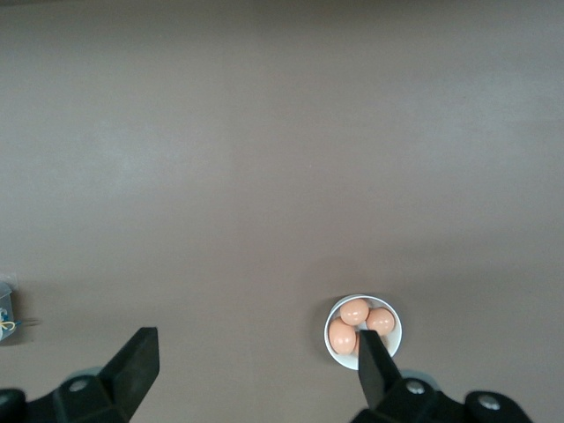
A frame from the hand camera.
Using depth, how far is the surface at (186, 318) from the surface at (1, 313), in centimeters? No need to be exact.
approximately 29 cm
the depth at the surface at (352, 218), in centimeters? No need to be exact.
approximately 55 cm
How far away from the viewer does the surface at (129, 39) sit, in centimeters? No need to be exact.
approximately 53 cm
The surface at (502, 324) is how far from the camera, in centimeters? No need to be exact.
approximately 56 cm
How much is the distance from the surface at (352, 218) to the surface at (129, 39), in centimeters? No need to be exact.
approximately 45 cm
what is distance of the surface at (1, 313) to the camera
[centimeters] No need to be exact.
approximately 54 cm
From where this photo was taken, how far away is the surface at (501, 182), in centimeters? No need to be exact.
approximately 54 cm
